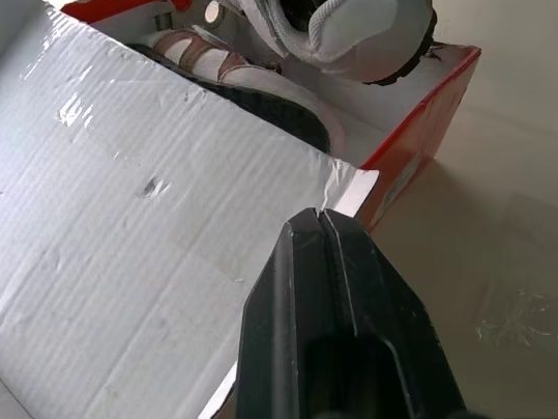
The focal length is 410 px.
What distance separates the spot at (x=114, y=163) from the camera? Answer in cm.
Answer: 14.8 centimeters.
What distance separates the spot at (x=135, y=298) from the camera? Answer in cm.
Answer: 13.0 centimeters.
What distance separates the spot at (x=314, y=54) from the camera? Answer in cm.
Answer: 15.4 centimeters.
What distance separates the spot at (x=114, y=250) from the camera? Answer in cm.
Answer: 13.7 centimeters.
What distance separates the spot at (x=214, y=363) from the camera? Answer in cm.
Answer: 11.8 centimeters.
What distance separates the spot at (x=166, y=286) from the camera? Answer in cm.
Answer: 12.8 centimeters.
